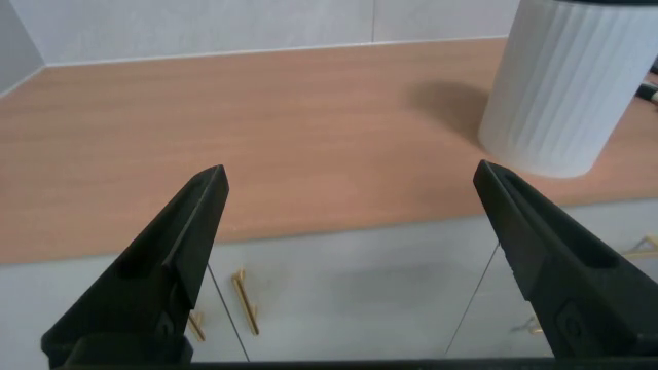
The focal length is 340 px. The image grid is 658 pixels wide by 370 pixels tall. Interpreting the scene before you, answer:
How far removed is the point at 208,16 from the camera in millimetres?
737

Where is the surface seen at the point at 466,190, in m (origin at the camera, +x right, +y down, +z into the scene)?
(0.167, 0.000, 0.397)

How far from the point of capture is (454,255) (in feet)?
1.469

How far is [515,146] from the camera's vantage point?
41.2 centimetres

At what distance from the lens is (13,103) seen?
59.9cm

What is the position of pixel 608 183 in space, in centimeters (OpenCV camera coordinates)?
(35.5, -0.9, 41.0)

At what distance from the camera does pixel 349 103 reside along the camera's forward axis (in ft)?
1.906

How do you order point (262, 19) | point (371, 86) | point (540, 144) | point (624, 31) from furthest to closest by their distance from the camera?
point (262, 19), point (371, 86), point (540, 144), point (624, 31)

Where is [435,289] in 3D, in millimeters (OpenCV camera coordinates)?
(168, 153, 510)

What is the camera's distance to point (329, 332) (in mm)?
566

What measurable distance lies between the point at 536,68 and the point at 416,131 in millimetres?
180

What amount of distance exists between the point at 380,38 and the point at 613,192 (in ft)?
2.017

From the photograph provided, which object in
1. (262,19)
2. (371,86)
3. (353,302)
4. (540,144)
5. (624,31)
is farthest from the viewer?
(262,19)

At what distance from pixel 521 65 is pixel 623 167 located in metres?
0.221

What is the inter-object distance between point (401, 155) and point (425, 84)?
261 millimetres

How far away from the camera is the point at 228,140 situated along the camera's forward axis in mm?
489

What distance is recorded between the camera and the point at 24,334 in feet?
1.423

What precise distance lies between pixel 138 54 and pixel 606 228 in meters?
0.972

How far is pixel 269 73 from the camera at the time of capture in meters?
0.691

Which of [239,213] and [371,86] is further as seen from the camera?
[371,86]

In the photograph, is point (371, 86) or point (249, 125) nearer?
point (249, 125)

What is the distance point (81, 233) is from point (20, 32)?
2.105ft

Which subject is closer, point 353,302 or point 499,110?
point 499,110
